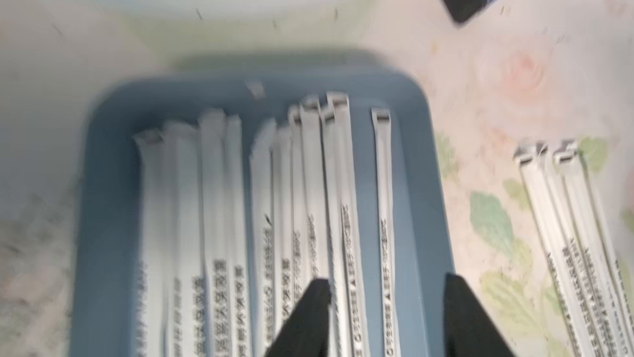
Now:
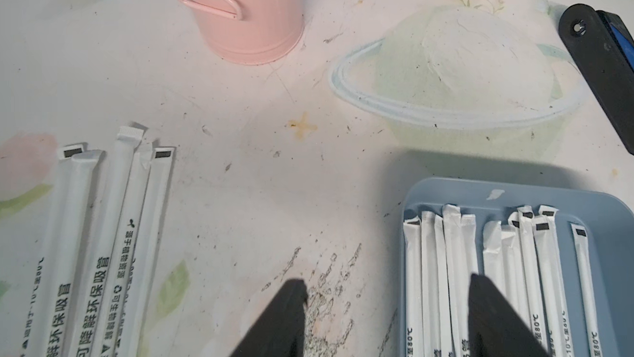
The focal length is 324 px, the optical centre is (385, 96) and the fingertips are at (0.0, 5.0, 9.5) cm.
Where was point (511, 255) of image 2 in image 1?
[287, 156]
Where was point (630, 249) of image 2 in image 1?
[421, 126]
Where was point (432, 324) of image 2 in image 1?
[175, 251]
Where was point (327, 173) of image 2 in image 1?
[21, 95]
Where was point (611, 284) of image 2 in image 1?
[408, 167]
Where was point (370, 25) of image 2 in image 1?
out of view
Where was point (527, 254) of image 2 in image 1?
[308, 151]
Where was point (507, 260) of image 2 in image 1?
[281, 163]
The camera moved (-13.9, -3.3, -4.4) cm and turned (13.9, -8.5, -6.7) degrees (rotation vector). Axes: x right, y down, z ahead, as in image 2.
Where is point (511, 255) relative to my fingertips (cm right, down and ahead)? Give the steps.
Match in image 1: (287, 156)
Lens distortion: small
Corrected for the turn = (287, 156) rotated by (-13.9, 8.5, 6.7) degrees = (321, 229)
Disparity in x = 321 − 511 = -190 px
Pixels from centre = 321 − 385 = -64 px
Depth = (focal length × move right − pixels from centre × move ahead) / disparity = (324 × (-13.9) − (-64) × (-4.4)) / (-190) = (-4503.6 − 281.6) / (-190) = -4785.2 / (-190) = 25.2 cm
Right of the camera ≈ 9.8 cm
Down from the camera ≈ 11.5 cm
Offset = (right, down, depth) − fingertips = (9.8, 11.5, 25.2) − (0.0, 5.0, 9.5) = (9.8, 6.5, 15.7) cm
Is that point where the fingertips would close? no
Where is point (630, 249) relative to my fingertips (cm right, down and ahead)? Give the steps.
Match in image 1: (421, 126)
Lens distortion: small
Corrected for the turn = (421, 126) rotated by (-13.9, 8.5, 6.7) degrees = (466, 218)
Disparity in x = 466 − 630 = -164 px
Pixels from centre = 466 − 385 = 81 px
Depth = (focal length × move right − pixels from centre × move ahead) / disparity = (324 × (-13.9) − 81 × (-4.4)) / (-164) = (-4503.6 − (-356.4)) / (-164) = -4147.2 / (-164) = 25.3 cm
Right of the camera ≈ 19.2 cm
Down from the camera ≈ 11.1 cm
Offset = (right, down, depth) − fingertips = (19.2, 11.1, 25.3) − (0.0, 5.0, 9.5) = (19.2, 6.1, 15.8) cm
Is that point where the fingertips would close? no
